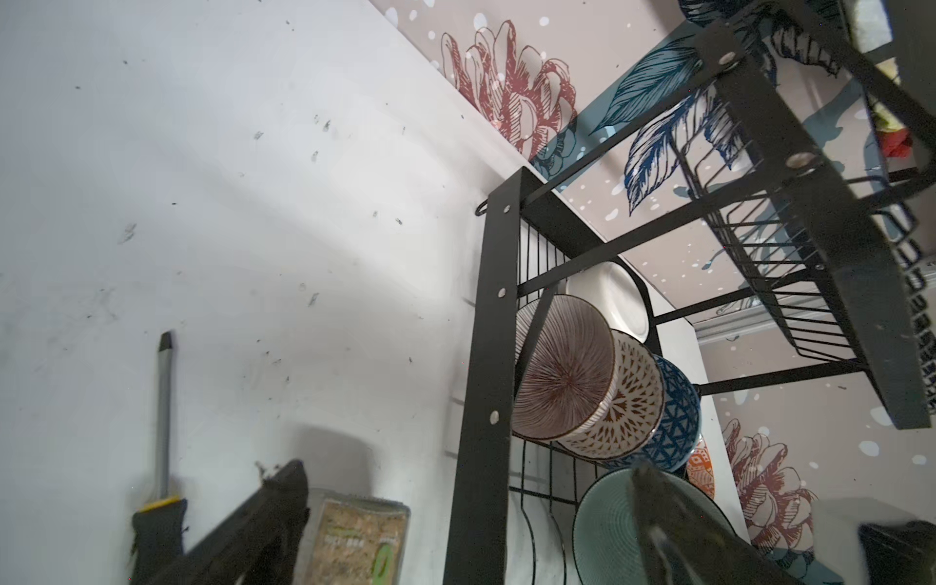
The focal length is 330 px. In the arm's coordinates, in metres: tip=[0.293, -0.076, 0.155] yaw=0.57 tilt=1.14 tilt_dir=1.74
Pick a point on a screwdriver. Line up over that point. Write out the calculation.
Screwdriver: at (157, 520)
Spot straight below the gripper: (328, 483)
Gap right in the picture ≈ -0.059 m
Gap up in the picture ≈ -0.012 m
Picture right, in the arm's axes = (cos(yaw), sin(yaw)) = (cos(0.57), sin(0.57)) = (0.842, 0.540)
Picture up, in the arm's axes = (-sin(yaw), cos(yaw)) = (-0.540, 0.842)
Move = gap right × picture right + gap up × picture up = -0.059 × (0.842, 0.540) + (-0.012) × (-0.540, 0.842) = (-0.043, -0.042) m
Target = tip + move = (0.293, -0.076) + (-0.043, -0.042) = (0.250, -0.118) m
Length of the move = √((-0.043)² + (-0.042)²) = 0.060 m
Lined up before the move (within 0.02 m)? 0.060 ≥ 0.02, so no
